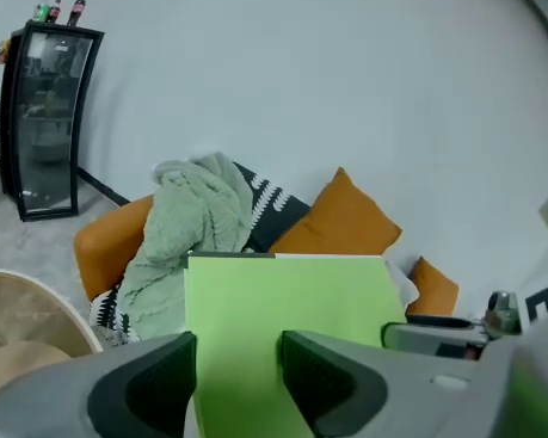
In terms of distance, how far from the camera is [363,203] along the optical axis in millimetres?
654

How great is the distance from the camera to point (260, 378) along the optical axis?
0.09 m

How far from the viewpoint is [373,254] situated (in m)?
0.66

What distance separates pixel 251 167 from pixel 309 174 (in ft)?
0.86

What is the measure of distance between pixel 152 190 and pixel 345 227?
1050 millimetres

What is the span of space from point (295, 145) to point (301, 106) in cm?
16.2

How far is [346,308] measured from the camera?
0.475 feet

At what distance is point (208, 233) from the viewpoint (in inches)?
19.07

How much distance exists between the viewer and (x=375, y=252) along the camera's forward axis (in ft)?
2.18

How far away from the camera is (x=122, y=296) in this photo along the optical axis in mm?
309

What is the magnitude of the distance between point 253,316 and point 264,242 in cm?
68.1

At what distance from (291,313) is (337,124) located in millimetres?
792

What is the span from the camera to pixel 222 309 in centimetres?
10.3

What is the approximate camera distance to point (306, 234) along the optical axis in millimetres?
657

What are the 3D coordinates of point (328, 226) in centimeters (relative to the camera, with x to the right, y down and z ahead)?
(19.5, 2.3, 64.0)

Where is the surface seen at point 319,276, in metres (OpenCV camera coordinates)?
(0.039, 0.047, 0.147)

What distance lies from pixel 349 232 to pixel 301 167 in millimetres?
345

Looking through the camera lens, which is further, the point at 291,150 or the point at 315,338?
the point at 291,150

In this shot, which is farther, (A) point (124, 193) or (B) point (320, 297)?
(A) point (124, 193)

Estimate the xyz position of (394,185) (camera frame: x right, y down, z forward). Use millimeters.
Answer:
(536, -158, 755)

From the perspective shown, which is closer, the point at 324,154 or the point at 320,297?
the point at 320,297

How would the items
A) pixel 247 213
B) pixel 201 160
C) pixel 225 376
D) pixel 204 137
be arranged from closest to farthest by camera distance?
1. pixel 225 376
2. pixel 201 160
3. pixel 247 213
4. pixel 204 137

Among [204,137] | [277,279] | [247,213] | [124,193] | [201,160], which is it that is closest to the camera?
[277,279]
